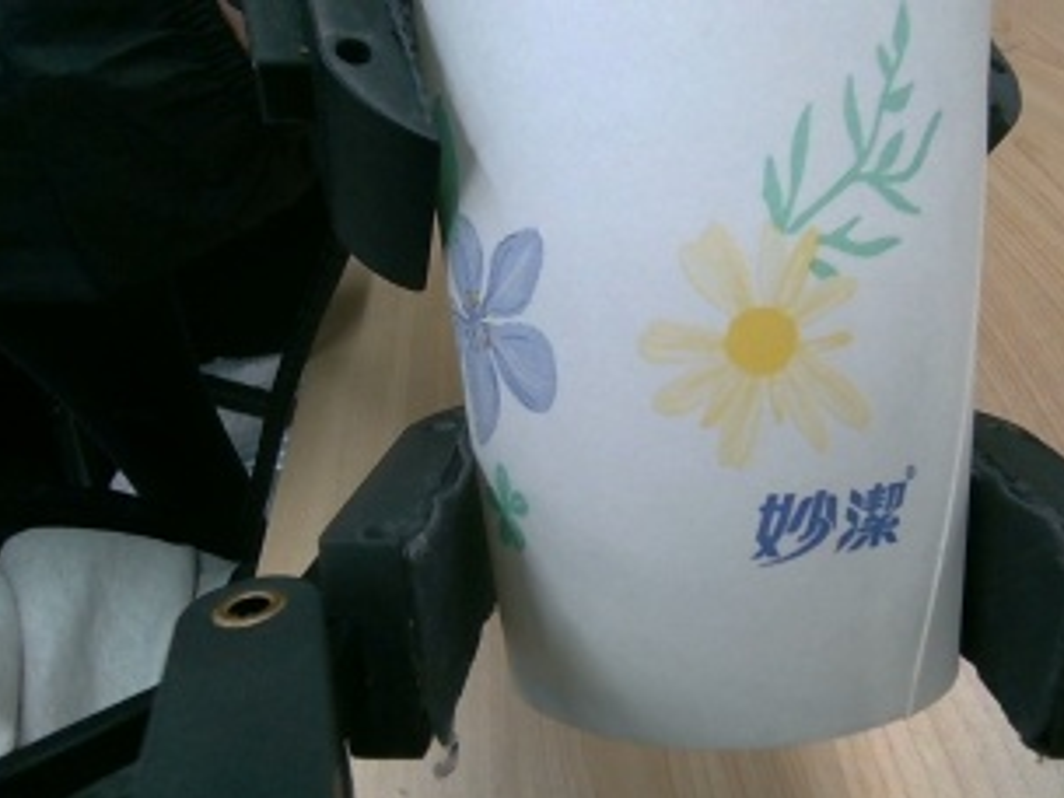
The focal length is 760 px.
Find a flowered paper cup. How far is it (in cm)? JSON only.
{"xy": [715, 155], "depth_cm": 6.5}
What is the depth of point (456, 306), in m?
0.084
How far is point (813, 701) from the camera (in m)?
0.077
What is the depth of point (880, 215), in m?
0.068
